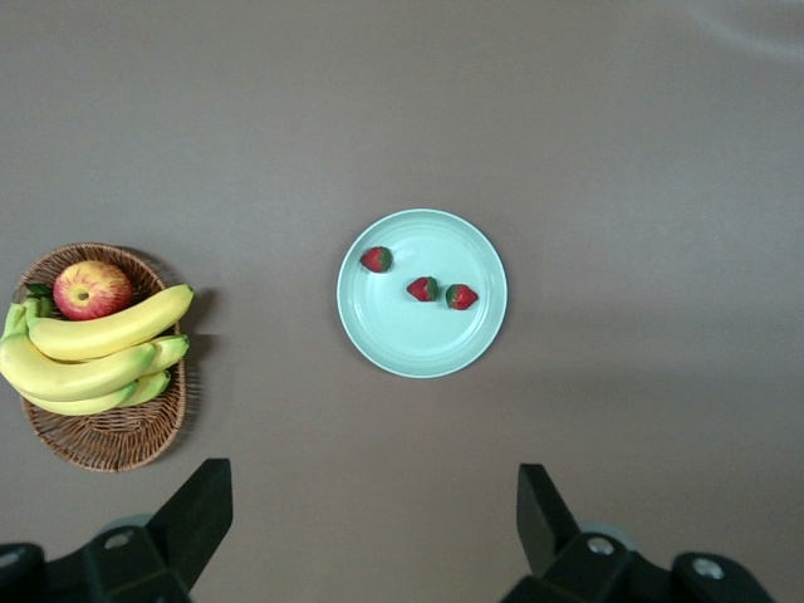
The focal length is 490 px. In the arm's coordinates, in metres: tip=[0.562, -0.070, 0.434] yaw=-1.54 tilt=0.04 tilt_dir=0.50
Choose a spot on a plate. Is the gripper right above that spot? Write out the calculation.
Plate: at (420, 339)
Where the gripper would land: (404, 338)
Error right in the picture ≈ 0.019 m
Error up in the picture ≈ -0.001 m
Picture right, in the arm's axes = (cos(yaw), sin(yaw)) = (cos(-1.54), sin(-1.54)) = (0.031, -1.000)
Picture up, in the arm's axes = (-sin(yaw), cos(yaw)) = (1.000, 0.031)
Move = error right * picture right + error up * picture up = 0.019 * (0.031, -1.000) + (-0.001) * (1.000, 0.031) = (0.000, -0.019) m
Goal = tip + move = (0.562, -0.070) + (0.000, -0.019) = (0.562, -0.089) m
Length of the move = sqrt(0.000^2 + (-0.019)^2) = 0.019 m
Lined up (within 0.02 m)? 0.019 < 0.02, so yes
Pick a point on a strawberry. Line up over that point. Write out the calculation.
Strawberry: at (422, 288)
Where the gripper would land: (404, 338)
Error right in the picture ≈ 0.023 m
Error up in the picture ≈ 0.062 m
Picture right, in the arm's axes = (cos(yaw), sin(yaw)) = (cos(-1.54), sin(-1.54)) = (0.031, -1.000)
Picture up, in the arm's axes = (-sin(yaw), cos(yaw)) = (1.000, 0.031)
Move = error right * picture right + error up * picture up = 0.023 * (0.031, -1.000) + 0.062 * (1.000, 0.031) = (0.063, -0.021) m
Goal = tip + move = (0.562, -0.070) + (0.063, -0.021) = (0.625, -0.091) m
Length of the move = sqrt(0.063^2 + (-0.021)^2) = 0.066 m
Lined up before the move (within 0.02 m)? 0.066 >= 0.02, so no
